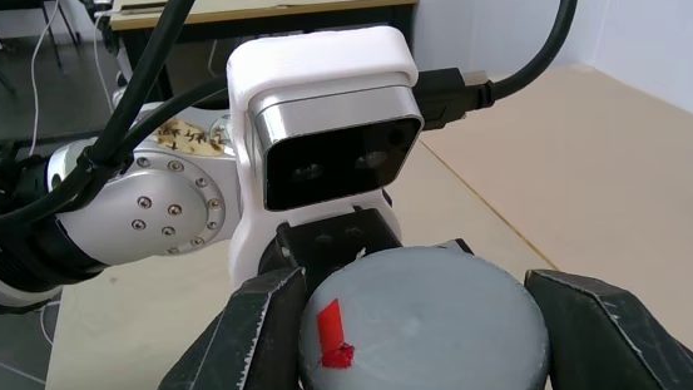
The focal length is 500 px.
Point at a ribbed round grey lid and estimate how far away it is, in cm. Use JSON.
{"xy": [421, 358], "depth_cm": 8.4}
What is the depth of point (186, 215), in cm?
22.7
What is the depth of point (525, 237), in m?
0.467
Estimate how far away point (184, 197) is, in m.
0.223
